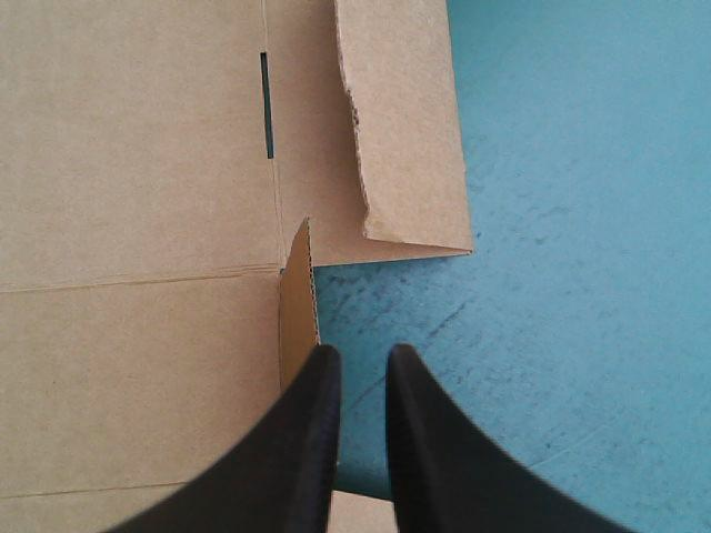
Tell me the distance from the viewpoint to the spot at pixel <183, 420>. Give it in cm.
=> ~27.8 cm.
Roughly how far is the spot at pixel <617, 254> from the spot at pixel <183, 420> in the actual scene (cm)?
=> ~24.4 cm.
Is the spot at pixel <373, 345> less than 58 cm away from where the picture was taken? (Y/N)
=> Y.
What's the camera depth reading for the spot at pixel <233, 271> (cm)?
=> ~29.2 cm.
Looking at this photo, what's the depth of the spot at pixel <526, 262> (cm)?
=> ~29.8 cm.
I want to know how far the spot at pixel <409, 333> is from the camera. Give it in cm.
=> ~29.1 cm.
